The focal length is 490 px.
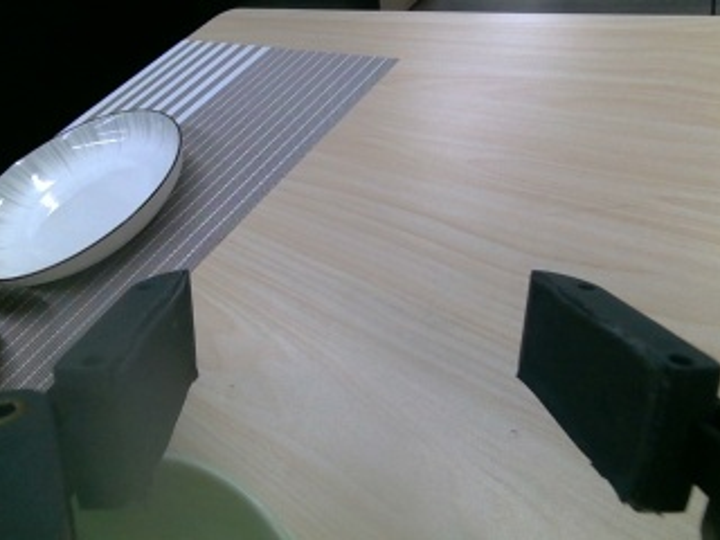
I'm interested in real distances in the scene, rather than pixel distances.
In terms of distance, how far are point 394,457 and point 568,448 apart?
64 mm

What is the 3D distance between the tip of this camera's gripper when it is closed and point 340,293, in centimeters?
14.6

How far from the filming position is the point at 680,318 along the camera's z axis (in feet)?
0.69

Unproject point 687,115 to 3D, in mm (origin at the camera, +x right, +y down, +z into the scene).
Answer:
(179, -85, 286)

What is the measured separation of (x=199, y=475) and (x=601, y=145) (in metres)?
0.27

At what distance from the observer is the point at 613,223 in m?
0.25

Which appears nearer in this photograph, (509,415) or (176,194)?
(509,415)

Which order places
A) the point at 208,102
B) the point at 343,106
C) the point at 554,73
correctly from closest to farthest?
the point at 554,73, the point at 343,106, the point at 208,102

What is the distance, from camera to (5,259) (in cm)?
33.0

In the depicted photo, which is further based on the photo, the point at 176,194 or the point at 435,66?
the point at 435,66

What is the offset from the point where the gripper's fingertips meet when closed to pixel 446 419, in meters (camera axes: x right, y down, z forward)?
(0.037, 0.053, 0.091)

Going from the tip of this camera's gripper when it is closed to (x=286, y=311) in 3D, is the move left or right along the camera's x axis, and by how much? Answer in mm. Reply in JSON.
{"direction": "left", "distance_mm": 37}

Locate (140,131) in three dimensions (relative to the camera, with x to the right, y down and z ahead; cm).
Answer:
(-18.1, -11.5, 38.6)

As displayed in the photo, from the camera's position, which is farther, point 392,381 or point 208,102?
point 208,102

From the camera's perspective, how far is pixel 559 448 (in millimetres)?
189

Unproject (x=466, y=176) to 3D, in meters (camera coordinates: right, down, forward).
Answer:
(0.062, -0.055, 0.295)

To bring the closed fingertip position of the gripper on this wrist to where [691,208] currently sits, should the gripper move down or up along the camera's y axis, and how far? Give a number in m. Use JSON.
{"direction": "up", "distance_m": 0.038}

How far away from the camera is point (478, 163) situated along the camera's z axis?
300mm

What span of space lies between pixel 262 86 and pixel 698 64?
0.32m

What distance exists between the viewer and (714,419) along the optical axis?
70 mm

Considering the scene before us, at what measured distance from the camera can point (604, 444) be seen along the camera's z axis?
8.0cm

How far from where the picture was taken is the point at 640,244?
0.24 m

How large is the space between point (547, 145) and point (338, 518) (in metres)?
0.23

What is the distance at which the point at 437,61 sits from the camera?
0.39m

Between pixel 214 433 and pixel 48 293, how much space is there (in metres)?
0.18

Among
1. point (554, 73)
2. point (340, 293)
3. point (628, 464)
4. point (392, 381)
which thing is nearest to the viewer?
point (628, 464)

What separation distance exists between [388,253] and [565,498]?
0.14 metres
